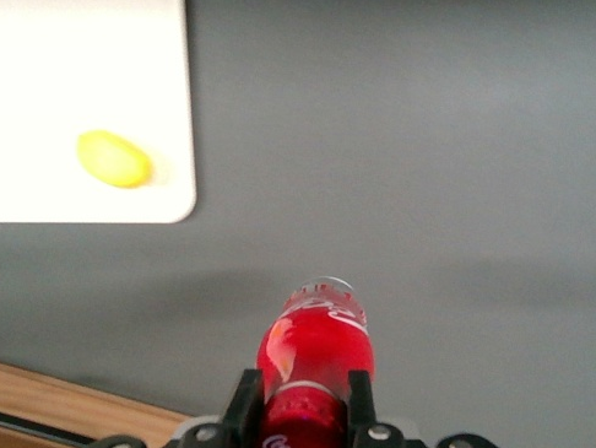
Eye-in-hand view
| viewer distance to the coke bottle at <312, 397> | 0.129 m |
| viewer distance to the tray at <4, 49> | 0.513 m |
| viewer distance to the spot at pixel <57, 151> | 0.532 m |
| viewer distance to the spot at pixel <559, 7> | 0.476 m |
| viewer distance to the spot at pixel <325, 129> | 0.514 m |
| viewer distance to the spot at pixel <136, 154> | 0.502 m |
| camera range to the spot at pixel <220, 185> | 0.533 m |
